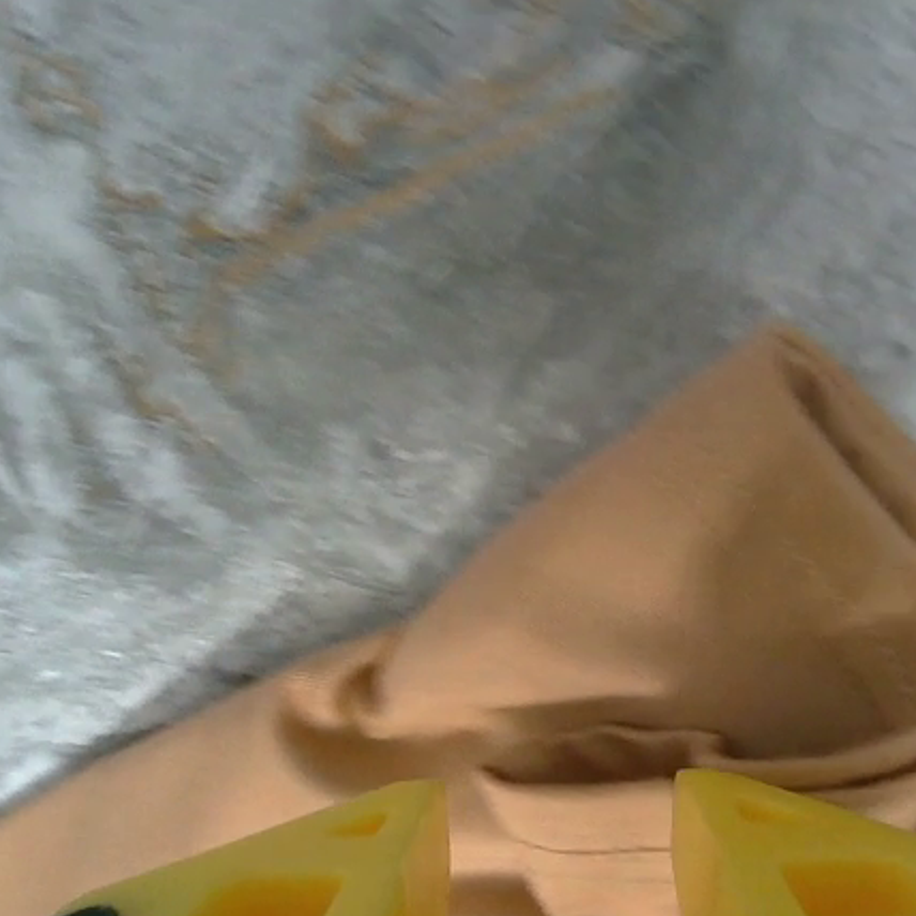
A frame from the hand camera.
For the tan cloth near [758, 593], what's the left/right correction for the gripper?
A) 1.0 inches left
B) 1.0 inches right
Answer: B) 1.0 inches right
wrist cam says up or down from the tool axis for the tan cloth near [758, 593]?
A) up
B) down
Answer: A) up
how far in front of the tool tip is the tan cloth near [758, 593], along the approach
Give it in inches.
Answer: 0.8 inches
